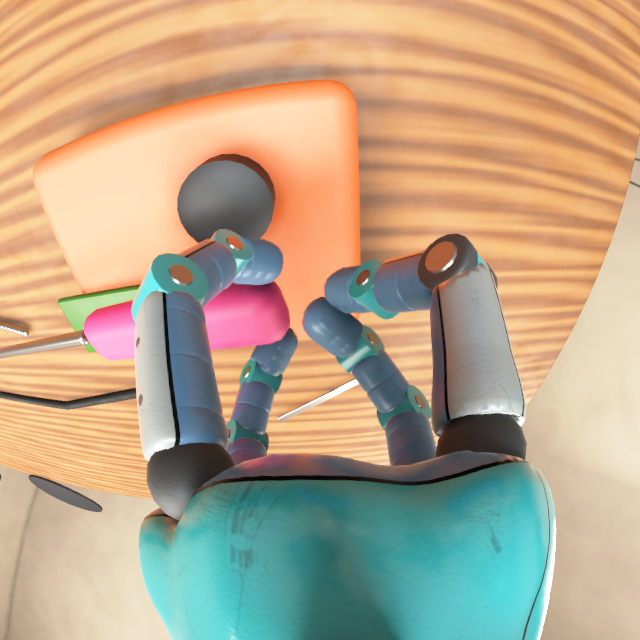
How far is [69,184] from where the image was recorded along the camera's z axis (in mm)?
146

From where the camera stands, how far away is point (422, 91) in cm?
17.4

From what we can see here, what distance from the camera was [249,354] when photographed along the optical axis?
330mm

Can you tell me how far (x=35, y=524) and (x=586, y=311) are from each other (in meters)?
4.71

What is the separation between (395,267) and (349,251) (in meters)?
0.12

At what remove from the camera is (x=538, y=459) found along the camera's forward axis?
1.58 metres

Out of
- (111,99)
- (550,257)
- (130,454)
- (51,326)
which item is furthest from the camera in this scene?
(130,454)

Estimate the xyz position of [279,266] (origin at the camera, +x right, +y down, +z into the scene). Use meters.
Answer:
(-0.014, -0.018, 0.107)

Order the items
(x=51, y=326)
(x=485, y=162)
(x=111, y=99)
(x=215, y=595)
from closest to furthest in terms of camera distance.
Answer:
(x=215, y=595) → (x=111, y=99) → (x=485, y=162) → (x=51, y=326)

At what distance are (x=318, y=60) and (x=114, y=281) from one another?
8.04 inches

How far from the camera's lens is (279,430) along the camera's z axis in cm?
43.5

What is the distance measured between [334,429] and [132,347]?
1.171 ft

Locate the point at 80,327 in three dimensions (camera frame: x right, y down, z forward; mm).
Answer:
(-198, 6, 215)

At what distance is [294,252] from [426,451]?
0.460ft

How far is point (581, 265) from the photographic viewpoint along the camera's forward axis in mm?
272

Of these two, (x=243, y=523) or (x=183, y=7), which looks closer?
(x=243, y=523)

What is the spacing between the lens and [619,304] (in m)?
0.97

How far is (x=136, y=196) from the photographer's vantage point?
0.16 metres

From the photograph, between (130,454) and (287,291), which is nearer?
(287,291)

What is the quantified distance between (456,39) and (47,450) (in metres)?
0.97

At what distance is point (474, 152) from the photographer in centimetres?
20.2

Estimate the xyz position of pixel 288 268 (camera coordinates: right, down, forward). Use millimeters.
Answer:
(-20, -33, 201)

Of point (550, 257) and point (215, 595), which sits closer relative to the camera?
point (215, 595)
